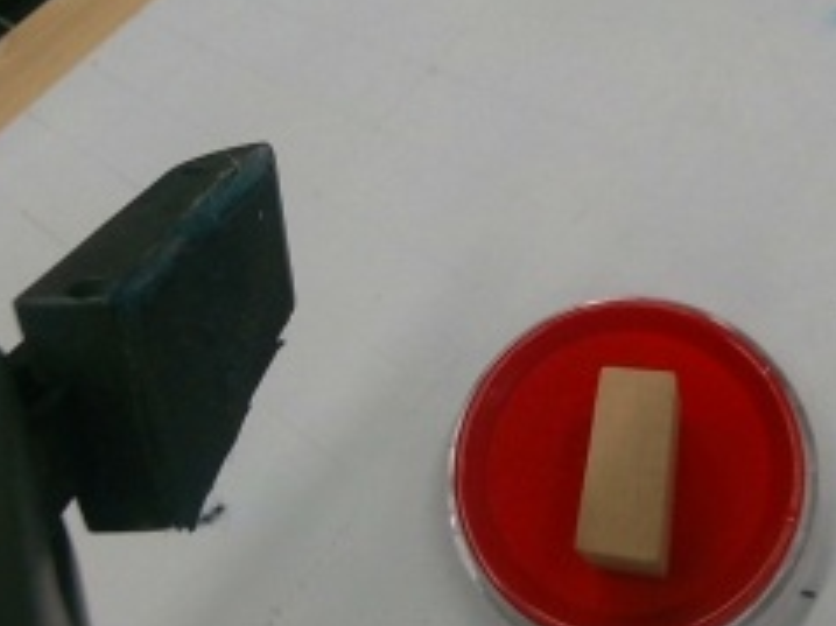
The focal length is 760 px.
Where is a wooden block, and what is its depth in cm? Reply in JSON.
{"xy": [634, 414], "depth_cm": 14.4}
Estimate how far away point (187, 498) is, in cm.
7.6
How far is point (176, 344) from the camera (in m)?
0.075
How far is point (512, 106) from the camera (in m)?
0.247
